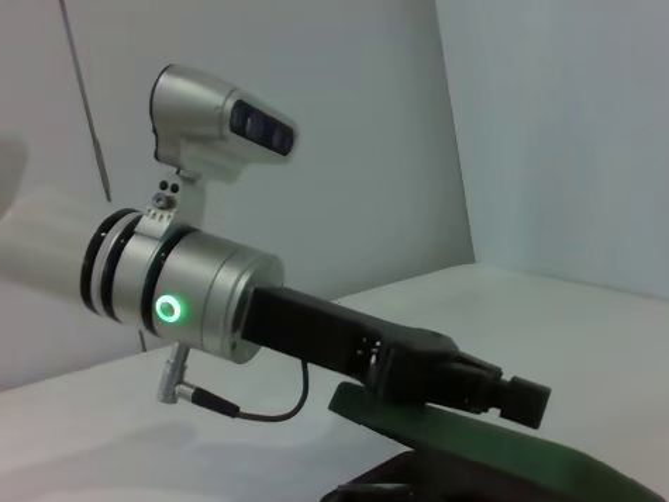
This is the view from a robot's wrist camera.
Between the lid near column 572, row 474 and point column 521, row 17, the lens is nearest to the lid near column 572, row 474.
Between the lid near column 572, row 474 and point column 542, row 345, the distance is 322 millimetres.
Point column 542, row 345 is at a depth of 647 millimetres.
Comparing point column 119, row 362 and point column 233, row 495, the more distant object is point column 119, row 362.
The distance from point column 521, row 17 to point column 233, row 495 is 493 millimetres.
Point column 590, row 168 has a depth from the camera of 724 millimetres.
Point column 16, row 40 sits 706 millimetres from the camera.
